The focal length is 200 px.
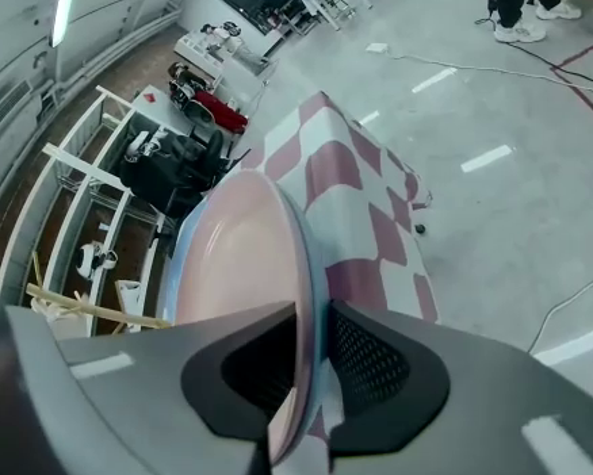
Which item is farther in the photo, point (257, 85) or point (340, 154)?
point (257, 85)

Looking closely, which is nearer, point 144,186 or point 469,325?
point 469,325

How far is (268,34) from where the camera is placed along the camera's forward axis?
11.455ft

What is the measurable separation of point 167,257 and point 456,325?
9.447ft

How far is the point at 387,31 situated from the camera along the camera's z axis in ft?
3.59

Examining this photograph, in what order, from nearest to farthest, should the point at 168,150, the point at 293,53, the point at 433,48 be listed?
the point at 433,48 → the point at 168,150 → the point at 293,53

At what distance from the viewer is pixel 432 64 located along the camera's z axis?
2.510ft

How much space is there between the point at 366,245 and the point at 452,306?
0.67 metres

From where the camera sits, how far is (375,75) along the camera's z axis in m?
1.09

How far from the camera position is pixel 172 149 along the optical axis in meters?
1.85

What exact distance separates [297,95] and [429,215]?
1.94m

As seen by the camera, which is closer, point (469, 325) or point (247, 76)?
point (469, 325)

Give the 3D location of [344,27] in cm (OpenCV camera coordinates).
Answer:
(51.5, -253.0, 165.0)

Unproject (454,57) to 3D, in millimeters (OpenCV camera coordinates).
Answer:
(872, -990, 663)

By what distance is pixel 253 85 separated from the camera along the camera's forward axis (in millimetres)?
3499

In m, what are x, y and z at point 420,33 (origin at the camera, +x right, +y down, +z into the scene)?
(0.859, -1.445, 0.848)

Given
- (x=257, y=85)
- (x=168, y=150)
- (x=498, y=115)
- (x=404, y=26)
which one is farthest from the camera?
(x=257, y=85)

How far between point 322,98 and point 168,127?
9.160ft

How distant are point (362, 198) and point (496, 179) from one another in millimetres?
750

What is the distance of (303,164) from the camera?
0.796ft

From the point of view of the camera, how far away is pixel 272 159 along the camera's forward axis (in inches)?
12.23

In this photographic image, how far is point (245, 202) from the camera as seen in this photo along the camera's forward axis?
164 millimetres

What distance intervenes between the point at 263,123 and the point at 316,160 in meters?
2.49
